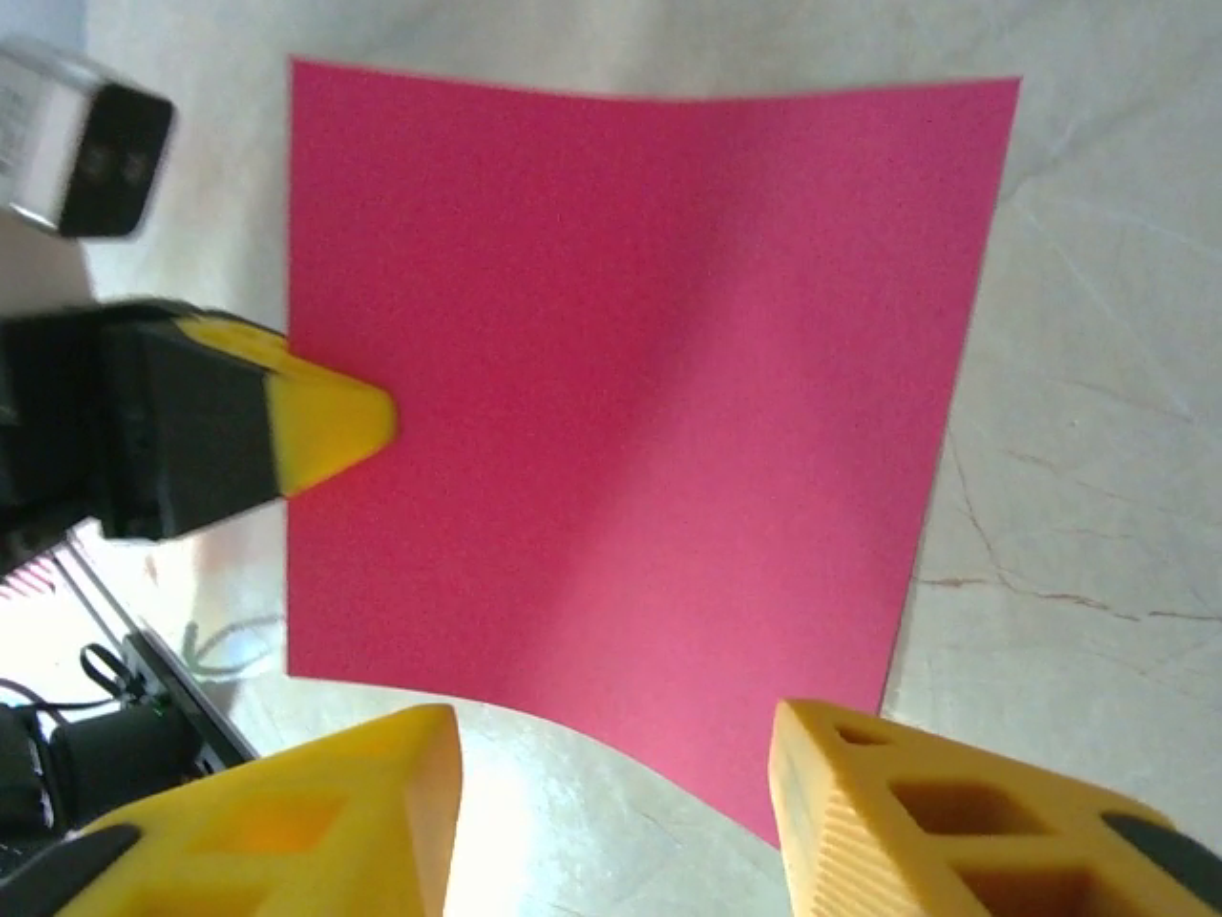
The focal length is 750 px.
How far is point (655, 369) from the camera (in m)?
0.216
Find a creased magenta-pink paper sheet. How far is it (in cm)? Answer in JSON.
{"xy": [659, 329], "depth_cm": 21.4}
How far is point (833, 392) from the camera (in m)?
0.182
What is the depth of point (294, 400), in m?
0.202
